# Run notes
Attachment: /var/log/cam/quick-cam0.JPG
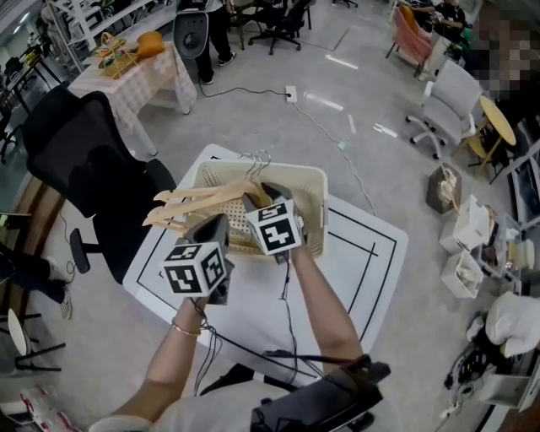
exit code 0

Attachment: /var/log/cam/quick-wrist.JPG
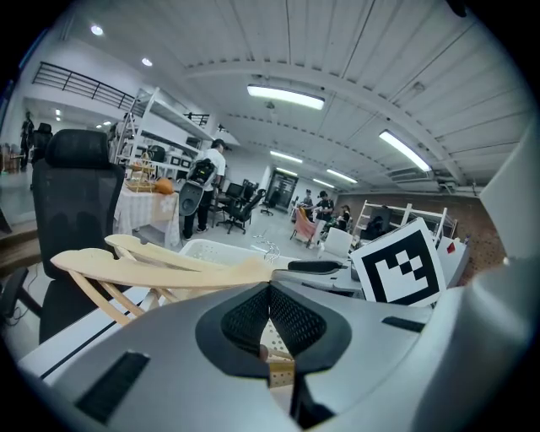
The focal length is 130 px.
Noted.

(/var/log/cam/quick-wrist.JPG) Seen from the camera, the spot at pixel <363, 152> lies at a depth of 2.67m.
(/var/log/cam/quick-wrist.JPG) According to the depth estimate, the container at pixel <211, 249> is 0.26m from the camera.
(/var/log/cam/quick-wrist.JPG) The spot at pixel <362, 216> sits 3.82m from the camera.
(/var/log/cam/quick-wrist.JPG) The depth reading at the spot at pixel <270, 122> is 3.01m.
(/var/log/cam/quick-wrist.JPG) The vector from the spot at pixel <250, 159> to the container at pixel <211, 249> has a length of 5.22m.
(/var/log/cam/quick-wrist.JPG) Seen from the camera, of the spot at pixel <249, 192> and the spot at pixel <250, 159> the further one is the spot at pixel <250, 159>.
